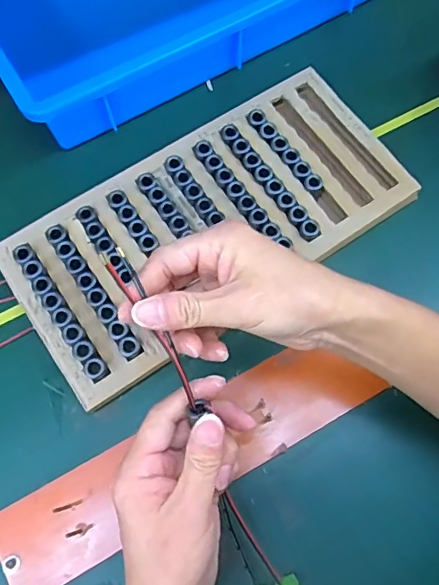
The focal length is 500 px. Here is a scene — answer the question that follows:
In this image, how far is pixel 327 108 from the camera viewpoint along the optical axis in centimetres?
49.3

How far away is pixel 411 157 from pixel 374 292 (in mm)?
251

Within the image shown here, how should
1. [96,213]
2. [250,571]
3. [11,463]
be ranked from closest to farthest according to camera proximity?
[250,571], [11,463], [96,213]

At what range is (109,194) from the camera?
46.1 cm

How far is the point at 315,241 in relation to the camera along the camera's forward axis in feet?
1.465

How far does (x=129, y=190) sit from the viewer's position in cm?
46.8

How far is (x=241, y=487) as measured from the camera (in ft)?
1.314

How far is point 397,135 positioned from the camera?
0.500 meters

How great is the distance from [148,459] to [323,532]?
0.170m

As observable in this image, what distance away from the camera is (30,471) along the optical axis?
41.7cm

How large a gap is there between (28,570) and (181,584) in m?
0.148

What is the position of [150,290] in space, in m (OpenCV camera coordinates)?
(-0.042, -0.001, 0.316)

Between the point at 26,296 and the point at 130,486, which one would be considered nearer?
the point at 130,486

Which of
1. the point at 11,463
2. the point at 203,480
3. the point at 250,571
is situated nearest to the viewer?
the point at 203,480

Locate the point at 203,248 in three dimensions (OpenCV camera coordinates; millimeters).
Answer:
(-10, -27, 310)

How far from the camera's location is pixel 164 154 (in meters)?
0.487

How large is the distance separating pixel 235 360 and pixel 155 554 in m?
0.175

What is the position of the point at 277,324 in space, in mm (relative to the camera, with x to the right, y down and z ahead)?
(35, 19, 302)

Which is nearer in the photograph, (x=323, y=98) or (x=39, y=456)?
(x=39, y=456)

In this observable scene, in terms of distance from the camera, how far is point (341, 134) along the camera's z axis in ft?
1.586

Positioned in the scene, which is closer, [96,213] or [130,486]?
[130,486]

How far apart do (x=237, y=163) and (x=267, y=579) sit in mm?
349

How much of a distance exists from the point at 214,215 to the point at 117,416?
0.632ft
